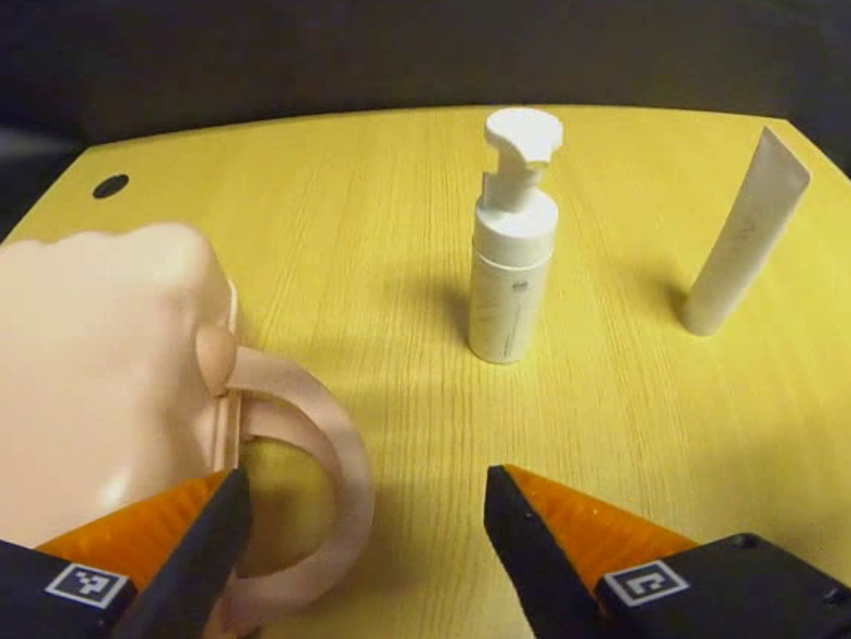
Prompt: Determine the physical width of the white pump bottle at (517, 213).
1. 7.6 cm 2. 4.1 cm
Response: 2

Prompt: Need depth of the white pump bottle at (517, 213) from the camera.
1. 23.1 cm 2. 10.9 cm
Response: 1

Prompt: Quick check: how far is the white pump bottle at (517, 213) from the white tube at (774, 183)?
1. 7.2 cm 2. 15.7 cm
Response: 2

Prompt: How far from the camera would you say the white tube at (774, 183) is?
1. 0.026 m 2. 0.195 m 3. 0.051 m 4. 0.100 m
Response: 2

